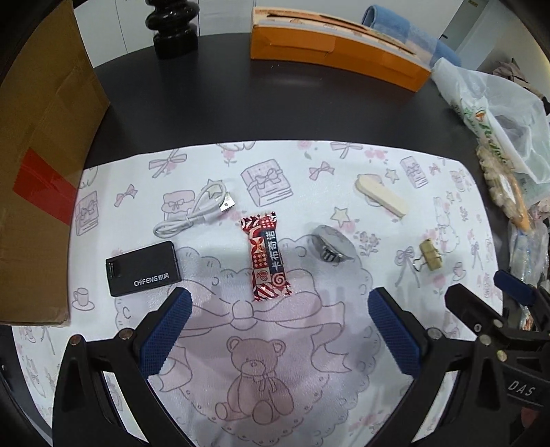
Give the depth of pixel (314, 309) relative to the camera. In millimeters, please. 151 millimeters
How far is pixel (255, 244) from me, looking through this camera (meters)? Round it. 0.15 meters
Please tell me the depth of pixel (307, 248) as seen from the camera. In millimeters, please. 165 millimeters
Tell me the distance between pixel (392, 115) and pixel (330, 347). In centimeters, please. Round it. 30 centimeters
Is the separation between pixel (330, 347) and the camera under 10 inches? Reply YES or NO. YES
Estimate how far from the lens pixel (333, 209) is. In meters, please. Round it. 0.18 meters
